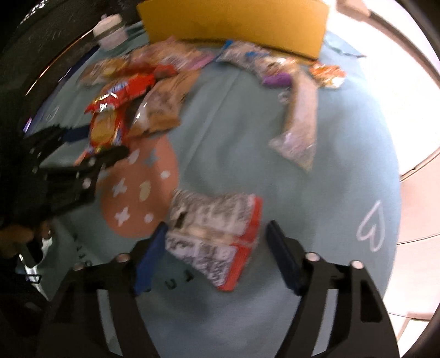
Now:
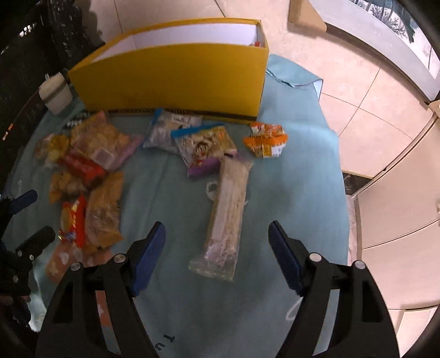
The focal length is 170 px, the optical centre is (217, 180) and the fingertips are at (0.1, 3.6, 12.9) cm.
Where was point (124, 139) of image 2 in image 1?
[197, 53]
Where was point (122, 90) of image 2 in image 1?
[196, 20]
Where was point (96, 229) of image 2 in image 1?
[151, 110]
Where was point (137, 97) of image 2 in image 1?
[209, 26]
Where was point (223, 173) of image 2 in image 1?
[297, 83]
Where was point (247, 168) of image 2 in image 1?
[315, 85]
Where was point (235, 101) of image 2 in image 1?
[300, 40]
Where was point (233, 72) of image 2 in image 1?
[301, 17]
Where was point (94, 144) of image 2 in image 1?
[164, 53]
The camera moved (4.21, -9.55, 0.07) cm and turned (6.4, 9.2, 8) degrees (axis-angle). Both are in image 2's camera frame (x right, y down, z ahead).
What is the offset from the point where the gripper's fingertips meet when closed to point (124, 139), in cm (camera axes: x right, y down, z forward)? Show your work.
Same point in image 1: (197, 53)
Lens distortion: too large to triangulate
Estimated depth ≈ 19.7 cm
Right of the camera ≈ -12.5 cm
Down from the camera ≈ -5.5 cm
From the fingertips = (right, down, depth) − fingertips = (-12.5, -5.5, 19.7) − (0.1, 3.6, 12.9) = (-12.6, -9.1, 6.8) cm
Would the fingertips close on that exact spot? no
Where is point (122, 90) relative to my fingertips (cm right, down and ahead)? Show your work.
Same point in image 1: (196, 20)
Lens distortion: too large to triangulate
Estimated depth ≈ 19.8 cm
Right of the camera ≈ -14.2 cm
Down from the camera ≈ -13.4 cm
From the fingertips = (right, down, depth) − fingertips = (-14.2, -13.4, 19.8) − (0.1, 3.6, 12.9) = (-14.3, -17.0, 6.9) cm
Would the fingertips close on that exact spot? no
